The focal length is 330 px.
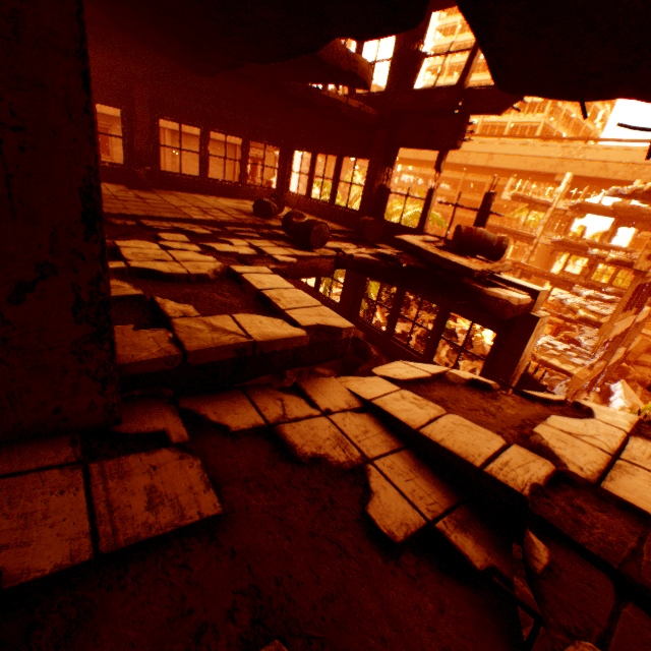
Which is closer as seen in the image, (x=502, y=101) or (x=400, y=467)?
(x=400, y=467)

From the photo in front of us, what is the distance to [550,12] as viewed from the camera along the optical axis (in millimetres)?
2223

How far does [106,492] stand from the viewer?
157cm

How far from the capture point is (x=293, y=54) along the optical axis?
3.30 metres

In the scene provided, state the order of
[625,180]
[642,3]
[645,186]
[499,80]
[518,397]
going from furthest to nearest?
[625,180] > [645,186] > [518,397] > [499,80] > [642,3]

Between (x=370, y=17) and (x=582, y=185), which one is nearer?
(x=370, y=17)

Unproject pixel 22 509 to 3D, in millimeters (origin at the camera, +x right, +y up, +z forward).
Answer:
(-1294, -785, 1392)

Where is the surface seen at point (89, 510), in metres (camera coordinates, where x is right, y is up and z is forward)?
(-1.07, -0.84, 1.47)

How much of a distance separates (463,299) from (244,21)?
4996 mm

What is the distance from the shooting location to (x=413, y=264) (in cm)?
607

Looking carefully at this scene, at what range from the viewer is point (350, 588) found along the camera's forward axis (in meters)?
1.58

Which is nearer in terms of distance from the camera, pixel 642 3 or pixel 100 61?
pixel 642 3

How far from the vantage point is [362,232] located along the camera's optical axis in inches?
329

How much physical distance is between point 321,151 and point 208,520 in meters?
11.2

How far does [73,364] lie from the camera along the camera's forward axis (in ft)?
5.54

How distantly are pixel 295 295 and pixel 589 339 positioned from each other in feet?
88.5

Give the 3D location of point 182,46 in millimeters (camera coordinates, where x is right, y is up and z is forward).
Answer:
(-1772, 3461, 4035)

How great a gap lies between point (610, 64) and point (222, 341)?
11.4 feet

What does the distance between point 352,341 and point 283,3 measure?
616 cm

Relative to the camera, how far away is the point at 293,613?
140cm

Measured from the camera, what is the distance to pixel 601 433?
2873mm

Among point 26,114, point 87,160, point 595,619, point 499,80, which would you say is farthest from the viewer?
point 499,80

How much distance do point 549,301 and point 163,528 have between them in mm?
50565
